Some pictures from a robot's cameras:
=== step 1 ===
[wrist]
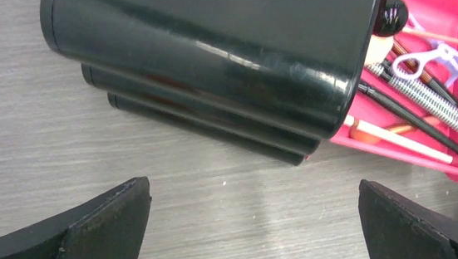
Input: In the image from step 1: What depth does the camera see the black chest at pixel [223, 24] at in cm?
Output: 20.8 cm
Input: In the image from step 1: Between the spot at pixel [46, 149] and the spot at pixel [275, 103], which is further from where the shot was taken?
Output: The spot at pixel [46, 149]
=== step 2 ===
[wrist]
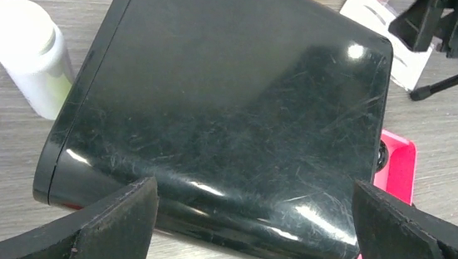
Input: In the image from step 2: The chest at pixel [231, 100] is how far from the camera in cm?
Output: 21.3 cm
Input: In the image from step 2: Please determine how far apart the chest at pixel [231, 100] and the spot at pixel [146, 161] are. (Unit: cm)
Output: 6.1 cm
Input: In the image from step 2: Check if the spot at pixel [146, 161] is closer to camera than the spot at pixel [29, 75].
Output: Yes
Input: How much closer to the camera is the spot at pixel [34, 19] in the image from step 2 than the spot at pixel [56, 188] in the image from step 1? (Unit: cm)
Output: 13.2 cm
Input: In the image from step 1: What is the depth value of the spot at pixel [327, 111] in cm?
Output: 20.5 cm
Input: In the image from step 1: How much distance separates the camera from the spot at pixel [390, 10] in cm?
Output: 23.5 cm
